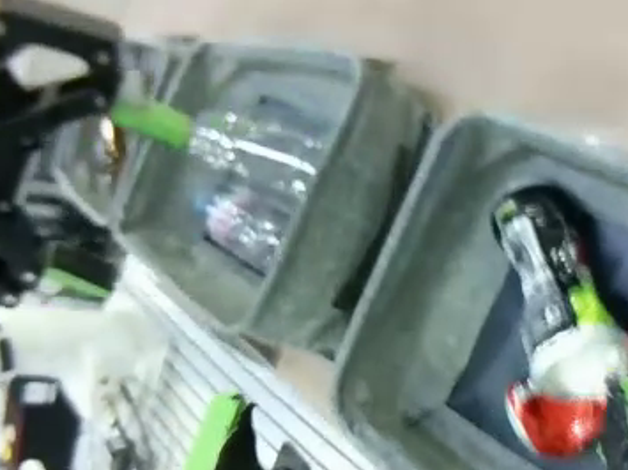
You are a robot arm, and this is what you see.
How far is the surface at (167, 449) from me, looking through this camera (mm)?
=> Approximately 970 millimeters.
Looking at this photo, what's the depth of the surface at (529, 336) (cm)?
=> Looks like 32 centimeters.
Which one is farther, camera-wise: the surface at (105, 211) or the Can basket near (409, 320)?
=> Looks like the surface at (105, 211).
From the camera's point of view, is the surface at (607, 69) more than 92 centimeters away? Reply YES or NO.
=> NO
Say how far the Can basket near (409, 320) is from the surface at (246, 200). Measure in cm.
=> Close to 23 centimeters.
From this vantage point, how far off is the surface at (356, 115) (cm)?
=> Estimated at 44 centimeters.
